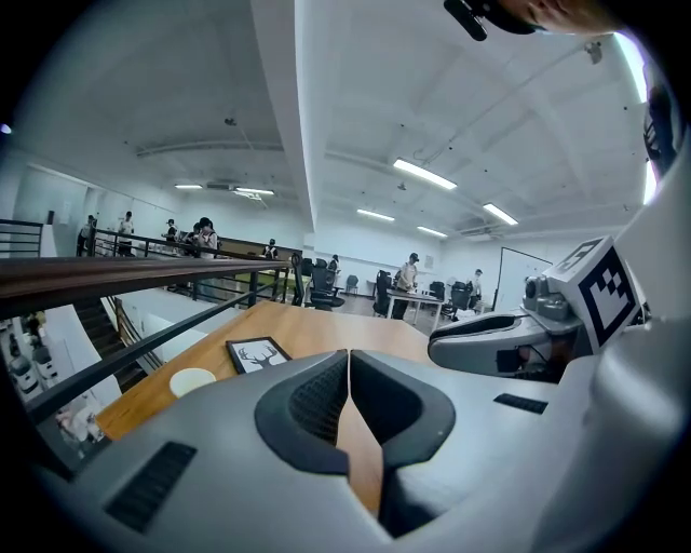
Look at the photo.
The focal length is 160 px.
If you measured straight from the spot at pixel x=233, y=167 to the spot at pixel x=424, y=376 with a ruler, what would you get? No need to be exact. It comes to 5.6 metres.
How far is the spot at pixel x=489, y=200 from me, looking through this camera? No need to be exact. I'd say 3.4 metres.
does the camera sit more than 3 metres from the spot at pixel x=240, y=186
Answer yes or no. Yes.
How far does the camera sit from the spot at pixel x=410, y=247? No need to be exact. The camera is 5.8 metres from the spot at pixel x=410, y=247.
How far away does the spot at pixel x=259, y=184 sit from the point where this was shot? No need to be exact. Looks like 4.5 metres.
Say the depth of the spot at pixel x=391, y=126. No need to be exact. The camera is 2.2 metres from the spot at pixel x=391, y=126.
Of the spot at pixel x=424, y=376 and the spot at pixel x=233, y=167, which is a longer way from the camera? The spot at pixel x=233, y=167 is more distant.
